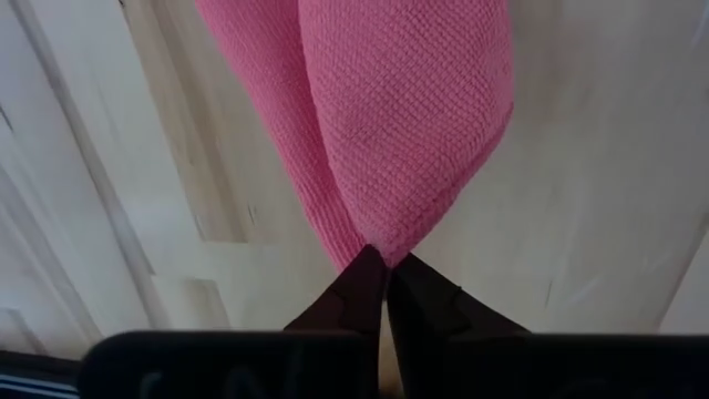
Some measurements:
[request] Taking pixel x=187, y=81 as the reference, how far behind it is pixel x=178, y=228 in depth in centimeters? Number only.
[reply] 4.3
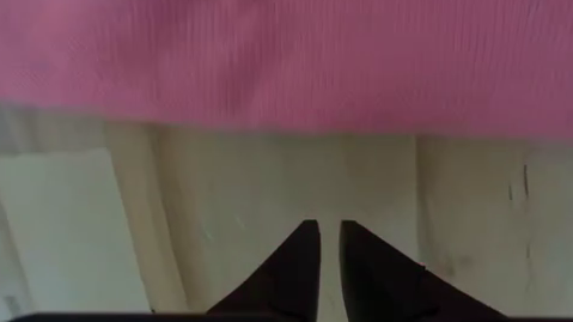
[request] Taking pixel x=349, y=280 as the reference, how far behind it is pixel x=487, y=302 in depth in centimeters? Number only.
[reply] 3.4
